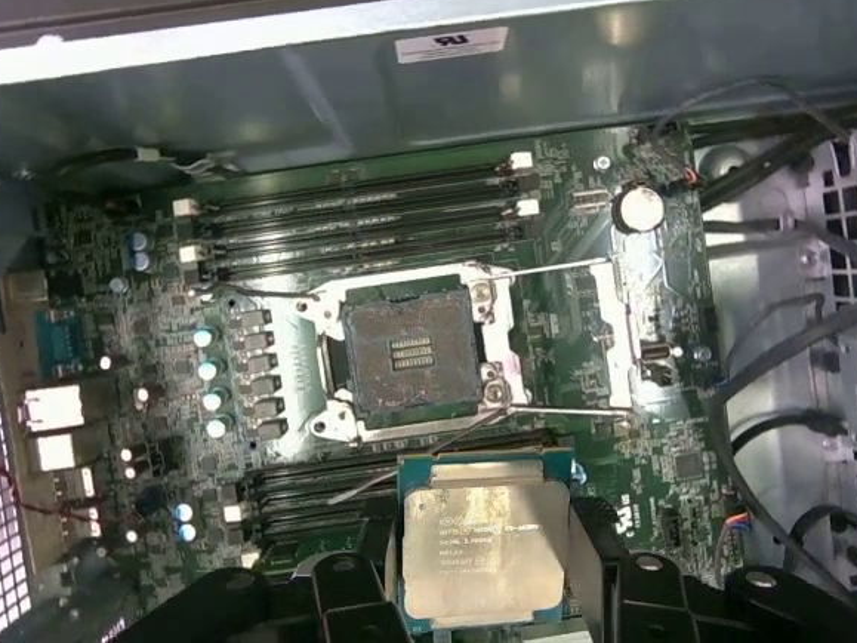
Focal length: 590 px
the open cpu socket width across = 0.087 metres
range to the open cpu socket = 0.270 metres
